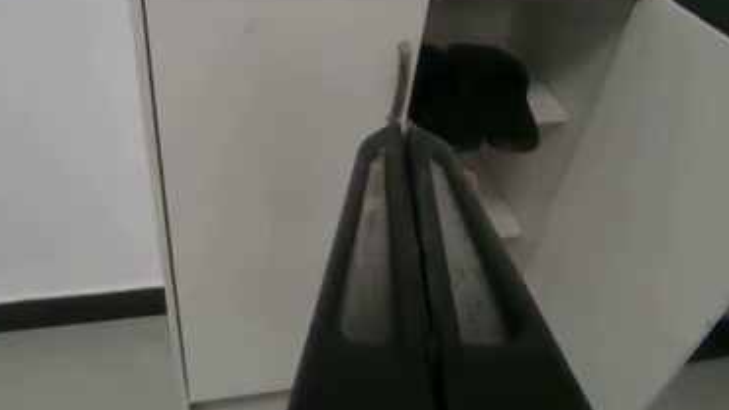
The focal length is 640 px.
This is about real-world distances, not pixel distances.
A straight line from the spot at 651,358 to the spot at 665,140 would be 25.5 cm long.
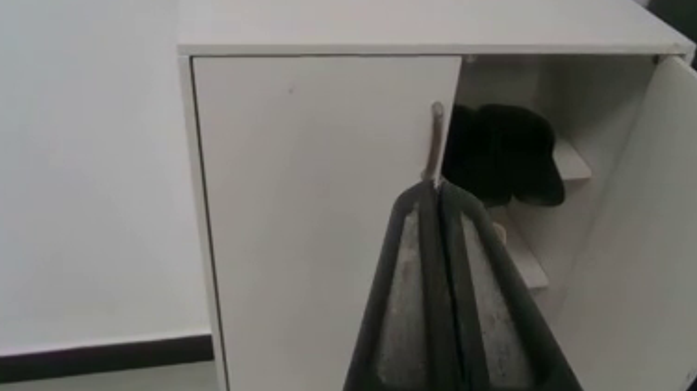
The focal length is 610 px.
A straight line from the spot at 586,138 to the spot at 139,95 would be 60.1 cm long.
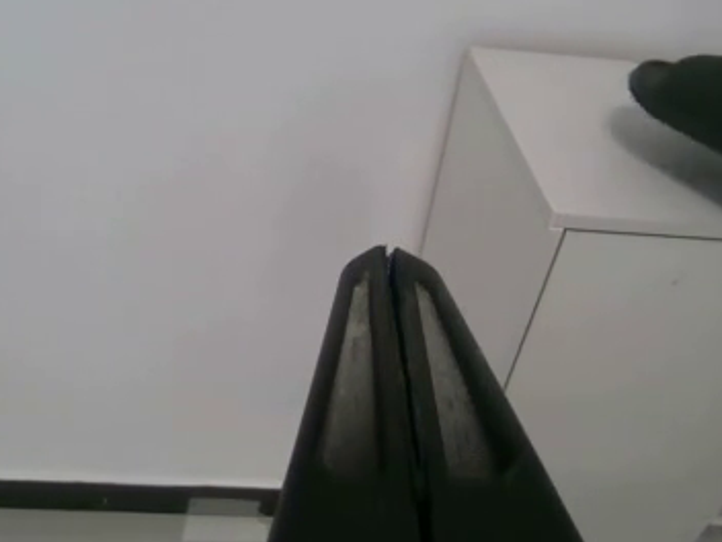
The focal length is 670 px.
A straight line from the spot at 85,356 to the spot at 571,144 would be 63.0 cm long.
